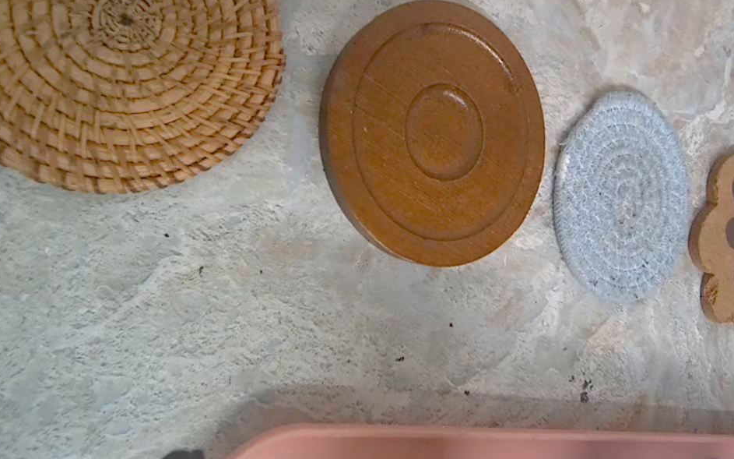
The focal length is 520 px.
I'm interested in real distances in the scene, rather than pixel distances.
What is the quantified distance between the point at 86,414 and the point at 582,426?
226mm

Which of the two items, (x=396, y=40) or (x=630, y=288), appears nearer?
(x=396, y=40)

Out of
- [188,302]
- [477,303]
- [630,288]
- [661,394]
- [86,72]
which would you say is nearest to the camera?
[86,72]

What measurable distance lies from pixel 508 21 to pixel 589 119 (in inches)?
2.65

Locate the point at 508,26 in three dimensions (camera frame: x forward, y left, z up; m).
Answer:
(0.247, -0.071, 0.095)

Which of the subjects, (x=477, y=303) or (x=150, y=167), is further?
(x=477, y=303)

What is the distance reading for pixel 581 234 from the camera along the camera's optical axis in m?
0.266

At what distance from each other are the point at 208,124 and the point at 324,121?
0.043 meters

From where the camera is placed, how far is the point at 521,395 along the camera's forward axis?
0.262m

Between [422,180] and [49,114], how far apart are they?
0.132 m

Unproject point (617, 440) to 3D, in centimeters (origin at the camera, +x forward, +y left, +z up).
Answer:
(28.3, -14.0, -10.9)

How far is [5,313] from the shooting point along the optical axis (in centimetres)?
18.6

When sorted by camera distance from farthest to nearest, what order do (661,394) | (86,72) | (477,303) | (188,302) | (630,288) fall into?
(661,394) > (630,288) > (477,303) > (188,302) > (86,72)

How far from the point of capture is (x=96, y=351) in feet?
0.643

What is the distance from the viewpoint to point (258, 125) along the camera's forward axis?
204 mm

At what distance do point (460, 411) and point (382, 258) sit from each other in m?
0.079

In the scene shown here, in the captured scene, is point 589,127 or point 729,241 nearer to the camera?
point 589,127

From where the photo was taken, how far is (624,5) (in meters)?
0.275

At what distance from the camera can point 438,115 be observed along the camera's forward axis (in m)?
0.229

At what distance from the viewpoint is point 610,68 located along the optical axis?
10.77 inches

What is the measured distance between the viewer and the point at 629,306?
28.8 cm

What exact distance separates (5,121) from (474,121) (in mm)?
169

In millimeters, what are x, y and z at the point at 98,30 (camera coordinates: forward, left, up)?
(184, 86, 62)
